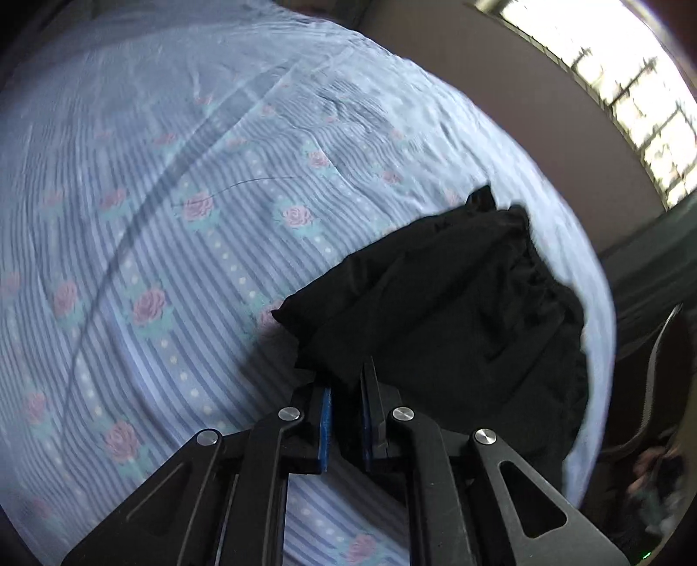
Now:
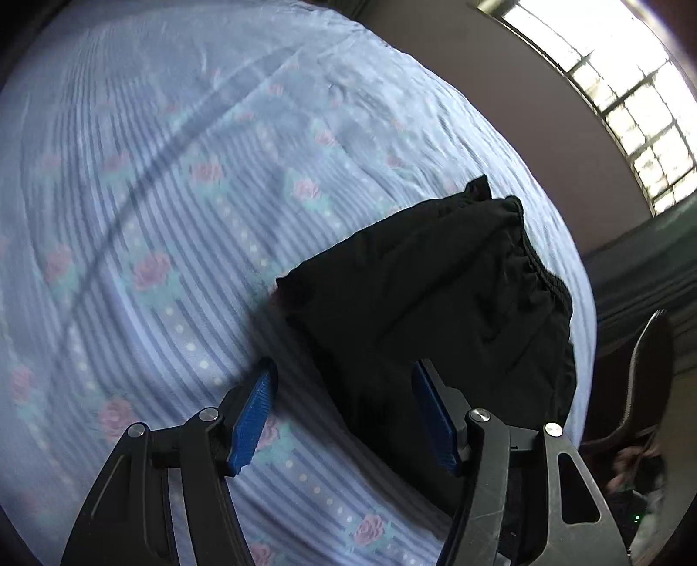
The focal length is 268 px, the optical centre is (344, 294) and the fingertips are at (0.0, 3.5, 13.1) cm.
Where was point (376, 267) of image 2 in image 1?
[368, 292]
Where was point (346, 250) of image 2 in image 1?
[338, 277]
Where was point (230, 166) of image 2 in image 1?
[220, 197]
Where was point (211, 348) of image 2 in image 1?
[202, 377]
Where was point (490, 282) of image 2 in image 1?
[493, 298]
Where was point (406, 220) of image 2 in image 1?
[400, 240]
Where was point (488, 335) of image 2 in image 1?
[493, 352]
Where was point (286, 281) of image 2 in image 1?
[281, 313]
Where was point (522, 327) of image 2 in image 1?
[530, 341]
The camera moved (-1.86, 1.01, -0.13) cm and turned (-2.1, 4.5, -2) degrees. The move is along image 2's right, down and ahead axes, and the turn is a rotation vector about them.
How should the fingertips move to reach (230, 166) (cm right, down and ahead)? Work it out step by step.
In image 1: (220, 197)
Lens distortion: large, but it has little effect on this depth
Without the rotation = (220, 197) rotated by (2.1, -4.5, 2) degrees = (195, 177)
Disparity in x = 195 − 230 = -35 px
Pixels from centre = 195 − 344 = -149 px
Depth = (focal length × move right − pixels from centre × move ahead) ÷ disparity = (268 × (-1.86) − (-149) × (-0.13)) ÷ (-35) = (-498.48 − 19.37) ÷ (-35) = -517.85 ÷ (-35) = 14.8 cm
Right of the camera ≈ -7.4 cm
Down from the camera ≈ -8.2 cm
Offset = (right, down, depth) − fingertips = (-7.4, -8.2, 14.8) − (0.0, 3.5, 13.1) = (-7.4, -11.7, 1.7) cm
Between the fingers? no
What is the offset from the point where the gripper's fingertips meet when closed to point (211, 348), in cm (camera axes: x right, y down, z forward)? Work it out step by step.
In image 1: (202, 377)
Lens distortion: too large to triangulate
Depth ≈ 11.3 cm
Right of the camera ≈ -6.2 cm
Down from the camera ≈ 2.5 cm
Offset = (right, down, depth) − fingertips = (-6.2, 2.5, 11.3) − (0.0, 3.5, 13.1) = (-6.2, -1.0, -1.8) cm
Between the fingers? no
